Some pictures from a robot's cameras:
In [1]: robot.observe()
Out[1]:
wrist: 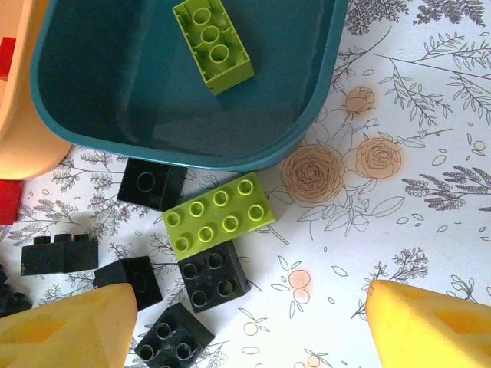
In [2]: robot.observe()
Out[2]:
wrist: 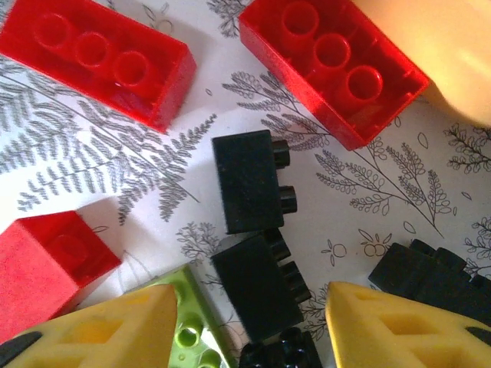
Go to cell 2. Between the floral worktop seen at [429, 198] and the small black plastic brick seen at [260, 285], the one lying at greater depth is the floral worktop.
